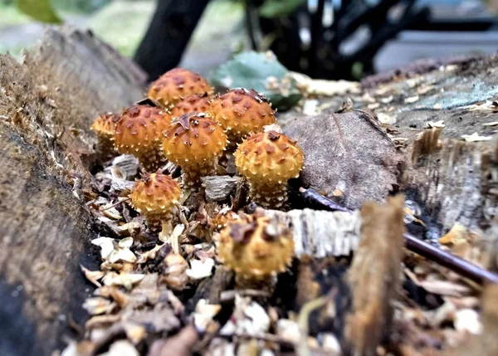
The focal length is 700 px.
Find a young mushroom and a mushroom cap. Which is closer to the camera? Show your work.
Young mushroom: at (269, 166), depth ~ 24.6 cm
Mushroom cap: at (256, 246), depth ~ 21.5 cm
Depths: 21.5 < 24.6
Closer: mushroom cap
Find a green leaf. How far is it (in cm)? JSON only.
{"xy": [259, 78], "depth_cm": 40.6}
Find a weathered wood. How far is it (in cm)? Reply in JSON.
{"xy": [320, 231], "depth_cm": 23.2}
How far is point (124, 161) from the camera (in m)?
0.323
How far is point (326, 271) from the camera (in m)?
0.224
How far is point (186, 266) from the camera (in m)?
0.245
